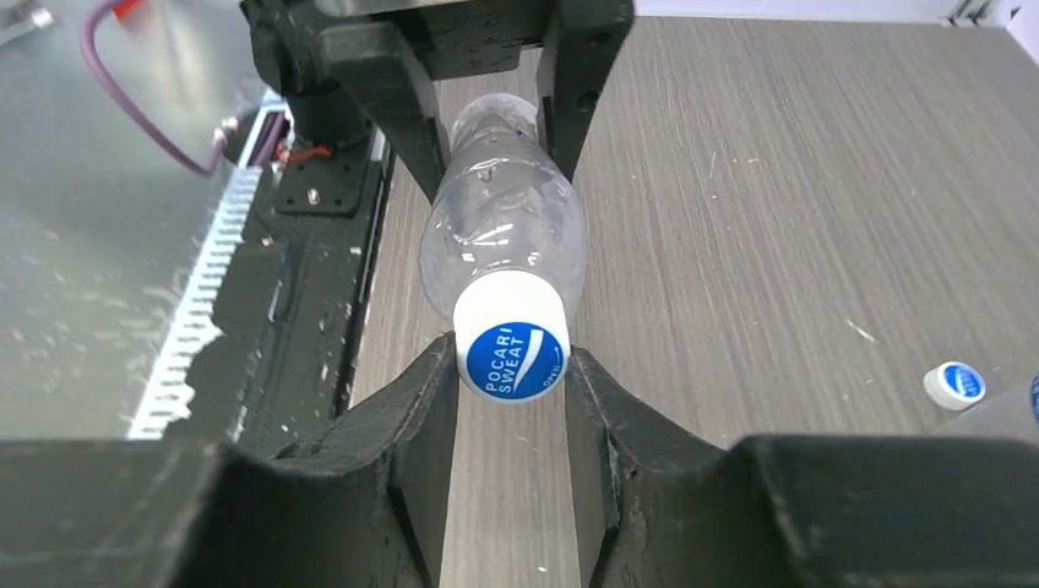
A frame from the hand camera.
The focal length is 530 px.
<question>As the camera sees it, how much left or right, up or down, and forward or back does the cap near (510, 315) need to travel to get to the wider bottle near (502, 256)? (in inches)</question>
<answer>Left: 0.1 inches, up: 0.6 inches, forward: 0.9 inches</answer>
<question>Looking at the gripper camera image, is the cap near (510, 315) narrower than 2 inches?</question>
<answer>Yes</answer>
